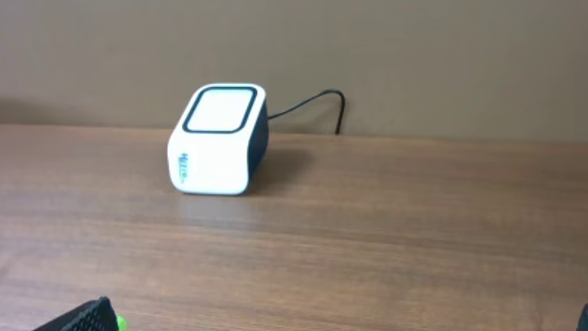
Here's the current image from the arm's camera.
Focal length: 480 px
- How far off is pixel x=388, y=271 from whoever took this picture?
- 38.6 centimeters
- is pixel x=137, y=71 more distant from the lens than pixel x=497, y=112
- yes
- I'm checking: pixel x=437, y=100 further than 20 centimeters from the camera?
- yes
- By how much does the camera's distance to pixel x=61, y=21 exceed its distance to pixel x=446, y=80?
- 11.6 centimeters
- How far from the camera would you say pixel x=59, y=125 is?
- 76.2 centimeters
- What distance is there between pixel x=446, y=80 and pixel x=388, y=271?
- 28.8 centimeters
